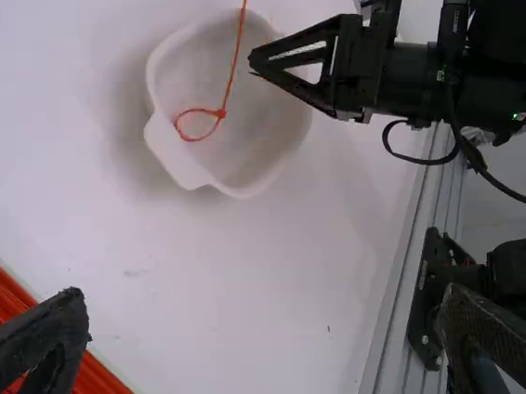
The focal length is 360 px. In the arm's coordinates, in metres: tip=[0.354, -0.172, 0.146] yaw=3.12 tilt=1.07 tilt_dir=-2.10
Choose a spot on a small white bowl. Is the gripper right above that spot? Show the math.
Small white bowl: at (264, 147)
Where the gripper would land: (65, 322)
Error right in the image ≈ 0.154 m
Error up in the image ≈ 0.170 m
Image right, in the arm's axes = (cos(yaw), sin(yaw)) = (cos(3.12), sin(3.12)) = (-1.000, 0.022)
Image up, in the arm's axes = (-sin(yaw), cos(yaw)) = (-0.022, -1.000)
Move = error right × image right + error up × image up = 0.154 × (-1.000, 0.022) + 0.170 × (-0.022, -1.000) = (-0.158, -0.167) m
New position = tip + move = (0.354, -0.172) + (-0.158, -0.167) = (0.196, -0.339) m
Length of the move = √((-0.158)² + (-0.167)²) = 0.230 m
Lined up (within 0.02 m)? 0.230 ≥ 0.02, so no
